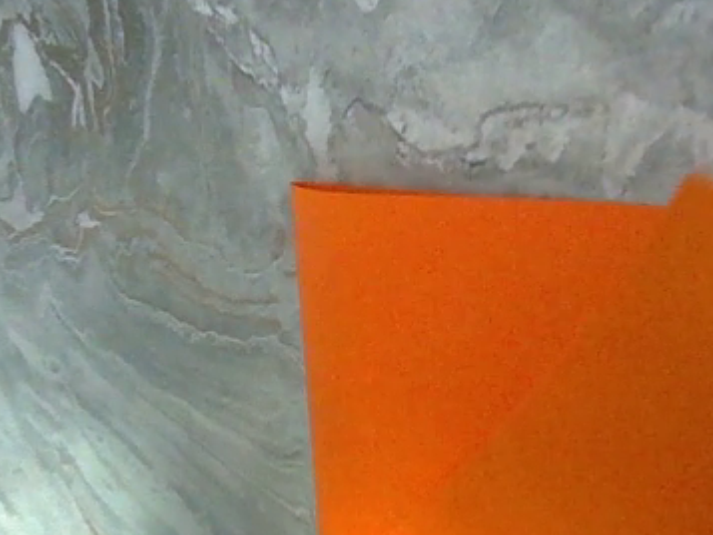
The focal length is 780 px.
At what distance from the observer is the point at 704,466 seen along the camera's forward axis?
62 millimetres

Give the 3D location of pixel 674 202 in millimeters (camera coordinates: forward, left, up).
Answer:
(62, -26, 5)

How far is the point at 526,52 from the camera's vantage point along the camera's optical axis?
0.072 m

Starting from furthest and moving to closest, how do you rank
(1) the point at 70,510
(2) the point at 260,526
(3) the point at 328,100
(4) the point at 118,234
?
(1) the point at 70,510
(4) the point at 118,234
(2) the point at 260,526
(3) the point at 328,100

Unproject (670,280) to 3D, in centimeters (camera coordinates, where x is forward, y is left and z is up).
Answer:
(6.3, -2.6, -0.1)

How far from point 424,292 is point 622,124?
3.0cm

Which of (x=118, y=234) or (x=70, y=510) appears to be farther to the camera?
(x=70, y=510)

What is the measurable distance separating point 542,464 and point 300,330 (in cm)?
4.4

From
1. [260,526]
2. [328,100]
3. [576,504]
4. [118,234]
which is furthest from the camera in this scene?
[118,234]

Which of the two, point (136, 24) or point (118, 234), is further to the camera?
point (118, 234)

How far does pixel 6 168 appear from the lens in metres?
0.204

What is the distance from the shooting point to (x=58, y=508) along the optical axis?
228 mm

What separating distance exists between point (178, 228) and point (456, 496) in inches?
2.78

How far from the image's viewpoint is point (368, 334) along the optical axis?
9.5cm

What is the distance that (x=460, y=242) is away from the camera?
8.1cm

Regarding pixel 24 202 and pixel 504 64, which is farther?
pixel 24 202

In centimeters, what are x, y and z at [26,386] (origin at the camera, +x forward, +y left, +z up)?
(22.9, 9.2, -3.4)

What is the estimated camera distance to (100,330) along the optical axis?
6.82 inches

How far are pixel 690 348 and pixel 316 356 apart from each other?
0.179 feet

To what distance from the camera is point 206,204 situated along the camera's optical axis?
126 mm

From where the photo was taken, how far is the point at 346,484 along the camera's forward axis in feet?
0.344

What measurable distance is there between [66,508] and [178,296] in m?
0.114

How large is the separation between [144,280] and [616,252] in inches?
4.08
